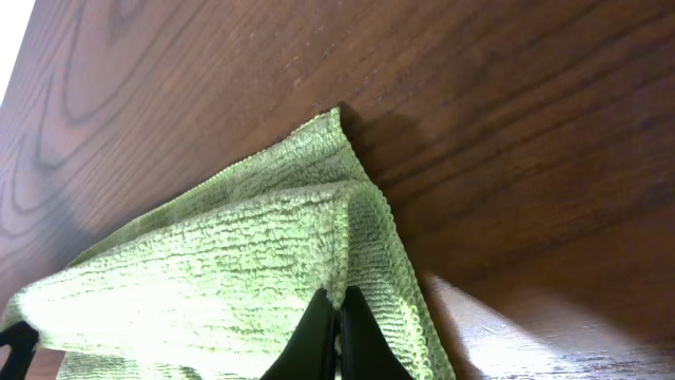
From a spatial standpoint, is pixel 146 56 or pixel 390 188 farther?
pixel 146 56

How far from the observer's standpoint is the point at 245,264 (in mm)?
124

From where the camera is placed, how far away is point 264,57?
0.139 m

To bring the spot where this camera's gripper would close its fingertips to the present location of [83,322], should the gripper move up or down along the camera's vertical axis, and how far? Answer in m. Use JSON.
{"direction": "down", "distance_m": 0.049}

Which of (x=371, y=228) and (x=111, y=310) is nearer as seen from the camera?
(x=371, y=228)

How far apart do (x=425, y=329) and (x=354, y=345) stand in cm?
5.0

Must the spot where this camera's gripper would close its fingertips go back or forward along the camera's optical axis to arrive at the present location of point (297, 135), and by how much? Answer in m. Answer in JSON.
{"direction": "forward", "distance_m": 0.034}

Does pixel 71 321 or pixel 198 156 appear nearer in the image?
pixel 198 156

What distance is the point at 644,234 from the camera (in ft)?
0.253

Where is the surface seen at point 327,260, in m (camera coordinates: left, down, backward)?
(0.002, 0.021, -0.099)

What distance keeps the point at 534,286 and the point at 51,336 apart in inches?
11.94

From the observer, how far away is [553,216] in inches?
3.42

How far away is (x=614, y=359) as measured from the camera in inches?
3.25

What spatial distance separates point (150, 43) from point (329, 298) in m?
0.179

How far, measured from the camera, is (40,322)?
23.6cm

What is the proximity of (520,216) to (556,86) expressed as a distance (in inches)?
1.34

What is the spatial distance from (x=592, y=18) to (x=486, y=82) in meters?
0.025

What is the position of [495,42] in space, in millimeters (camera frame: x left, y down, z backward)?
(-43, -39, -90)

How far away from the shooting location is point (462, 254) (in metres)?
0.101

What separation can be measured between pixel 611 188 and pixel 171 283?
16.2 centimetres

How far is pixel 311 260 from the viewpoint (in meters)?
0.104

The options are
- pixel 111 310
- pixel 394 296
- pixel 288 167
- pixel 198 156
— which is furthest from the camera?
pixel 111 310

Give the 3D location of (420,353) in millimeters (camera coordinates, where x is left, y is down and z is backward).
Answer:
(-26, 50, -103)

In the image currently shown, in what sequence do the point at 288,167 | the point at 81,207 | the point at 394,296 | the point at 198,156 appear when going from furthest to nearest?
1. the point at 81,207
2. the point at 198,156
3. the point at 288,167
4. the point at 394,296

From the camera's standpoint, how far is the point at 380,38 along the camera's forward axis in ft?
0.359

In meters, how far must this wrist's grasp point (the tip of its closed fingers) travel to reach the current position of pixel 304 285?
0.017

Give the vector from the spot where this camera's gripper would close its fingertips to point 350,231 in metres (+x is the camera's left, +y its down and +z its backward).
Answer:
(-0.005, -0.021, -0.015)
